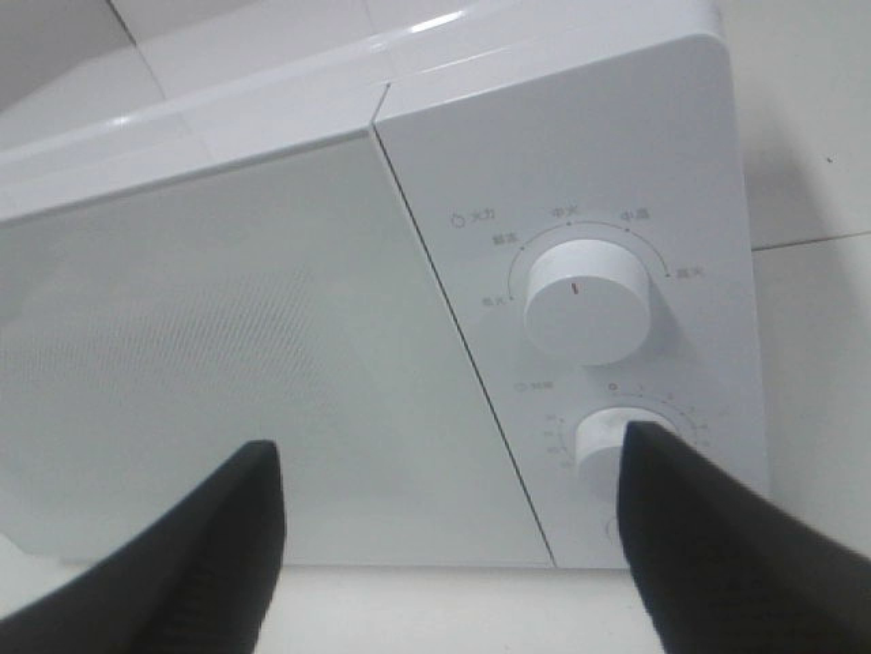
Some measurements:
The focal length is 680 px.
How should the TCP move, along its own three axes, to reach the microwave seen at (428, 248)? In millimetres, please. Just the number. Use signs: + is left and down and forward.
5, -18, 109
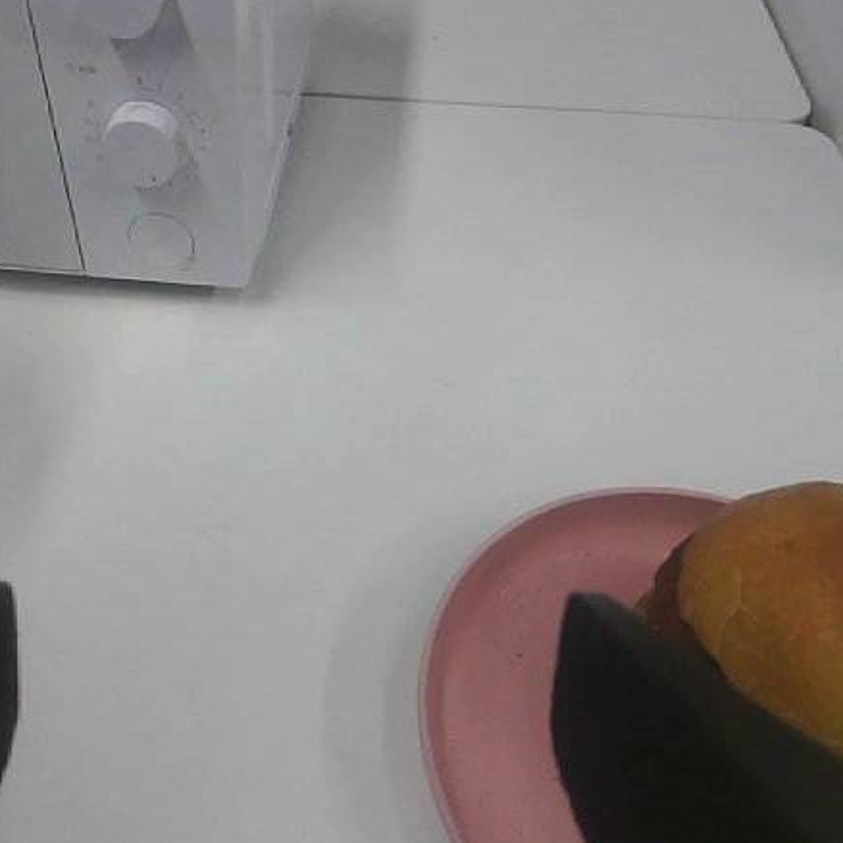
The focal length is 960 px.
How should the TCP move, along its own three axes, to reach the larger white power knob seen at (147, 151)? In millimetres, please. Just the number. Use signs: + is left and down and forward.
67, -28, 371
